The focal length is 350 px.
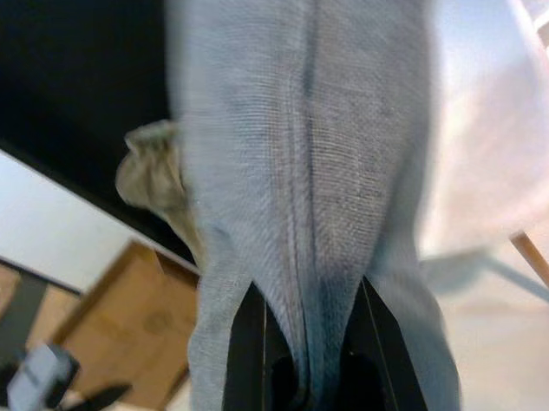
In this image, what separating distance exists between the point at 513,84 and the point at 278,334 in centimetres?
60.0

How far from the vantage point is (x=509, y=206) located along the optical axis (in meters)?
0.439

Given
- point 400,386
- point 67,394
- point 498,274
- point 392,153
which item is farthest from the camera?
point 498,274

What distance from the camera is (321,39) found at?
8.4cm

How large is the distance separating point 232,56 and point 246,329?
66 mm

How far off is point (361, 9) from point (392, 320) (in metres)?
0.078

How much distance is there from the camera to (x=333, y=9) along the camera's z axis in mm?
87

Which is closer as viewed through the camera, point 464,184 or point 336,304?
point 336,304

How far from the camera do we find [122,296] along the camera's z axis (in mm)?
886

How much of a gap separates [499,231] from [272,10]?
0.462m

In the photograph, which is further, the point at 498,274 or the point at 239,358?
the point at 498,274

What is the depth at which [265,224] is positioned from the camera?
0.072 m

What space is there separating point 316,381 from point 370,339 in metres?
0.013

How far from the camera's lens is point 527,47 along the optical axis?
51.4 centimetres

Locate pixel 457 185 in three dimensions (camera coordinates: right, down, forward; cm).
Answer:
(26.5, -3.0, 50.6)

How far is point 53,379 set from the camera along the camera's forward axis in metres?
0.304

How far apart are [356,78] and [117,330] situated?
945 mm

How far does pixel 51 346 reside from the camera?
325 millimetres

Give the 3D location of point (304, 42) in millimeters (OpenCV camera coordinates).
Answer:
(7, -39, 83)

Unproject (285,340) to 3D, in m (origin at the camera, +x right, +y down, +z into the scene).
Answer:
(0.002, 0.026, 0.067)

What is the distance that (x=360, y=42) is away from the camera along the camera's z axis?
0.089 metres

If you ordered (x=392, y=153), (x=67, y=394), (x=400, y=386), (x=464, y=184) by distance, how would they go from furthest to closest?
(x=464, y=184)
(x=67, y=394)
(x=392, y=153)
(x=400, y=386)

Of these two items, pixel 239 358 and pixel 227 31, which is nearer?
pixel 239 358
